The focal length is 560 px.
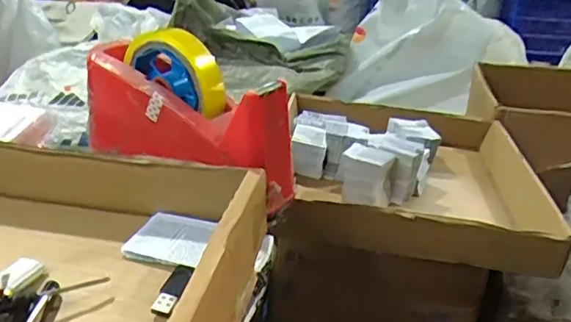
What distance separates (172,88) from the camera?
1.534 feet

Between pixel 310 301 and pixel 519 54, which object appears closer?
pixel 310 301

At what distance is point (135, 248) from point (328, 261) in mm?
425

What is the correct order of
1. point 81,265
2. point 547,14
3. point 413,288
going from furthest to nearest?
point 547,14 > point 413,288 > point 81,265

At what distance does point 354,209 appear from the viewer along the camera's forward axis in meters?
0.639

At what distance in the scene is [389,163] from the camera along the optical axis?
73.4cm

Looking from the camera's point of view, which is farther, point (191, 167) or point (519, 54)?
point (519, 54)

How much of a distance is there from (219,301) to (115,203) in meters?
0.162

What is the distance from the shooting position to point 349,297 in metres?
0.810

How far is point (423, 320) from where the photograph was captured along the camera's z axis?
0.800 meters

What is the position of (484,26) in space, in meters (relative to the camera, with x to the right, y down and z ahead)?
(0.470, -0.318, 1.311)

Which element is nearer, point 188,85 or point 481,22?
point 188,85

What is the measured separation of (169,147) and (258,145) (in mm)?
88

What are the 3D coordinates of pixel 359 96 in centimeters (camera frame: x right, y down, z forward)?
(19.1, -16.7, 144.2)

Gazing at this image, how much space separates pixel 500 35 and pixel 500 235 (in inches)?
34.23

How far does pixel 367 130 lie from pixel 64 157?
1.664ft

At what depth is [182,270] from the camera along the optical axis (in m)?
0.372

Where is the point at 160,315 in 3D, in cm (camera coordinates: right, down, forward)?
(-7.6, 9.4, 33.8)

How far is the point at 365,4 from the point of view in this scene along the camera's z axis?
8.911 ft

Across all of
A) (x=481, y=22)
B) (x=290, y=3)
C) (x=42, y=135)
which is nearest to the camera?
(x=42, y=135)

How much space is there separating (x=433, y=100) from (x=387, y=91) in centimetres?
13.4

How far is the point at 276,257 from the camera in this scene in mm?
817

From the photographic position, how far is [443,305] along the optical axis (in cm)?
77.7
